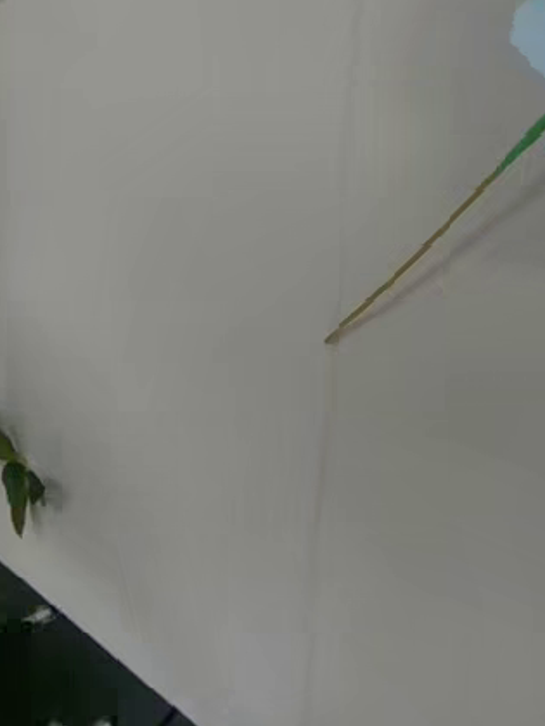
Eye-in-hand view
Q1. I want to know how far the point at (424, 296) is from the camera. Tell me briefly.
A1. Estimated at 31.6 cm.

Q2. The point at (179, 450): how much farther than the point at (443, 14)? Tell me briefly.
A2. Roughly 18.2 cm.

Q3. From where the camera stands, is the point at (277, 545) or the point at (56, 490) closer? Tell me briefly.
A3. The point at (277, 545) is nearer the lens.

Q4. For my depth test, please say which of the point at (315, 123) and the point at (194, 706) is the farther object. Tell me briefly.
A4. The point at (194, 706) is farther.

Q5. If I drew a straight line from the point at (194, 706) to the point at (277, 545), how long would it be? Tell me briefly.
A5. They're about 17.3 cm apart.

